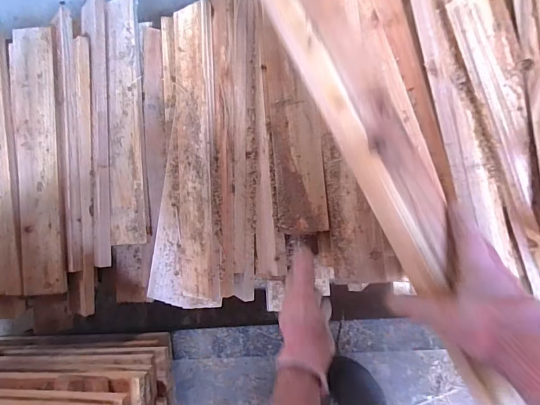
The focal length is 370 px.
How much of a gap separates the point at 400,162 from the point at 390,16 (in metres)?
0.296

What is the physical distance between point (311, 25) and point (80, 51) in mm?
475

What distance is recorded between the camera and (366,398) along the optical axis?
79.1cm

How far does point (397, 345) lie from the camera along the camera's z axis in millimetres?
751

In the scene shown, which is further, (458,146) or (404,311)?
(458,146)

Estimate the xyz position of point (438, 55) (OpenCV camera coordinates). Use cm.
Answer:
(22.0, -19.6, 52.8)

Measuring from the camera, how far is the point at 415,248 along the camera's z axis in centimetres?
39.4

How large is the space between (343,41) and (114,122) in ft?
1.480

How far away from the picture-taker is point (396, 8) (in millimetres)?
577

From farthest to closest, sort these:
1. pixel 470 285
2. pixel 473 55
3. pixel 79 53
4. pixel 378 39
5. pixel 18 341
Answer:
pixel 18 341
pixel 79 53
pixel 378 39
pixel 473 55
pixel 470 285

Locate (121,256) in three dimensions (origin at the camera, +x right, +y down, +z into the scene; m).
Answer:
(-0.286, 0.104, 0.688)

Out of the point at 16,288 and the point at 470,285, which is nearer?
the point at 470,285

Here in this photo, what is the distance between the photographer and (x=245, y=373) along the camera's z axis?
34.71 inches

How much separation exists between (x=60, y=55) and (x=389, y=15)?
0.563 metres

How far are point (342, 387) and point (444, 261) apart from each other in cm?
52.4

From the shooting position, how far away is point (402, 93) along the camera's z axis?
0.572 metres

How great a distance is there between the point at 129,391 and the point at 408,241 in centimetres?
40.2

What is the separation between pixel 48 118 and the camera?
24.92 inches

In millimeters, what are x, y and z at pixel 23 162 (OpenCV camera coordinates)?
(-447, -72, 626)

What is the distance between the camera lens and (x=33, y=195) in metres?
0.625

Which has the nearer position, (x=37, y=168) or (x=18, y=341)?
(x=37, y=168)

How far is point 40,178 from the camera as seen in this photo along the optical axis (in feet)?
2.063

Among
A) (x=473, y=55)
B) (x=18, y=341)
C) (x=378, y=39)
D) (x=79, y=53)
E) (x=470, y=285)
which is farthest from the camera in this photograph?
(x=18, y=341)
